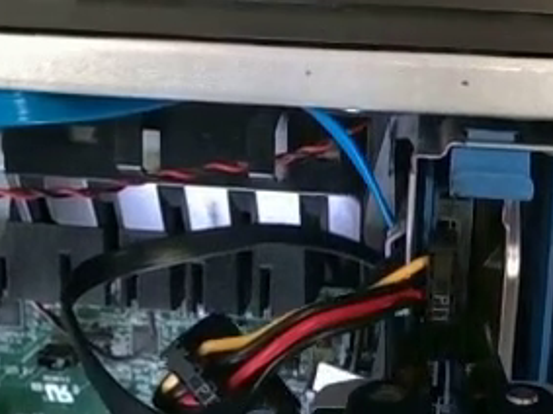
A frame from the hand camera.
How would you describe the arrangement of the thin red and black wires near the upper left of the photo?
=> The red and black wires are twisted around each other in a spiral pattern.
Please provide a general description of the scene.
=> The photo shows the interior of what appears to be a computer, with a green circuit board visible at the lower left. Several cables, including blue, black, yellow and red ones, run across the space in front of a row of dark slotted parts. A pale metal bar spans the upper part of the view, and a blue plastic piece is visible at the right.
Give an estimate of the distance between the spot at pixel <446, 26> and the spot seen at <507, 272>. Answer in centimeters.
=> about 5.8 cm
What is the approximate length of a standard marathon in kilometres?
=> About 42.2 kilometres
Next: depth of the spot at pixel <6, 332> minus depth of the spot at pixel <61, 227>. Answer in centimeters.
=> about 10.5 cm
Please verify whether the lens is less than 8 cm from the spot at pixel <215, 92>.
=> no
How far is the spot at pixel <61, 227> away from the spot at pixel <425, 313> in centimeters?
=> about 12.6 cm
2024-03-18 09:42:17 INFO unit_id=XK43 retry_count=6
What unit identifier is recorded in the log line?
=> XK43
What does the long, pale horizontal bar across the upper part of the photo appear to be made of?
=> Metal
